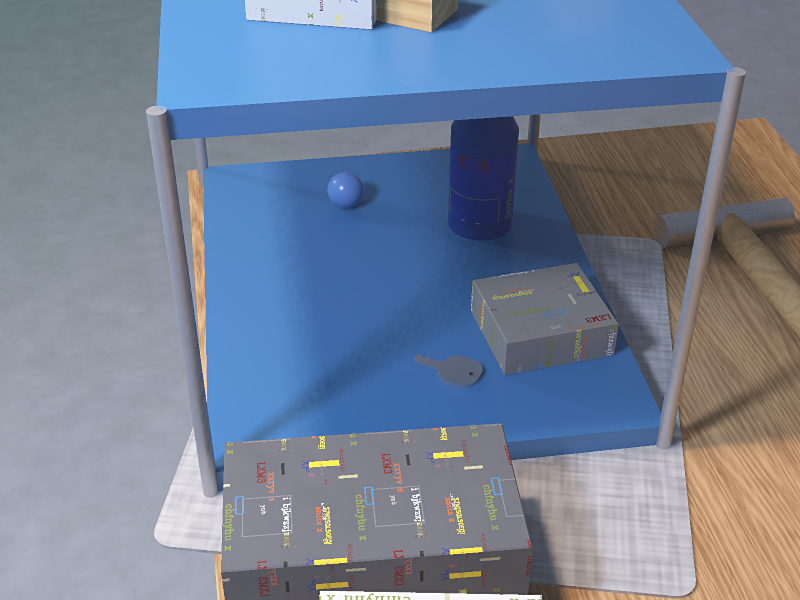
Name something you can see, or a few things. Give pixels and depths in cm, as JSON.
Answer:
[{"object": "hammer", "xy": [745, 246], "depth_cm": 88.1}, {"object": "key", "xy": [454, 370], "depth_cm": 76.7}]

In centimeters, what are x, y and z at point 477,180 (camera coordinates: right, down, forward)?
(5.8, -9.0, 86.2)

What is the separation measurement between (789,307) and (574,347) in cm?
17.5

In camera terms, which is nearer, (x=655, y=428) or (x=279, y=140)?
(x=655, y=428)

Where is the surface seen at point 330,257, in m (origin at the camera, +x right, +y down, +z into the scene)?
(-0.053, -0.032, 0.876)

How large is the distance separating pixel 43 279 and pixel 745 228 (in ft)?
5.610

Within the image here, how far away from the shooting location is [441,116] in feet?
1.874

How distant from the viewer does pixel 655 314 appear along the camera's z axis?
0.848 metres

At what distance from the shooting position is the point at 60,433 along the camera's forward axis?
194.8 centimetres

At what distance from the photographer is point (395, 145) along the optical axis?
272.0 centimetres

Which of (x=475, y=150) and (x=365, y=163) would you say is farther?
(x=365, y=163)

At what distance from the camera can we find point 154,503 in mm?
1822

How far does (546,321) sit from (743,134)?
1.335 feet

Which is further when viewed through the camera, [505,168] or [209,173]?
[209,173]

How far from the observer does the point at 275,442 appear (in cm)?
65.1

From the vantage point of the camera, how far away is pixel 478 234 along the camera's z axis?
89.1 centimetres

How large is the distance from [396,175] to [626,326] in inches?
9.80

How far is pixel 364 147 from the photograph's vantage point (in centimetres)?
271.2
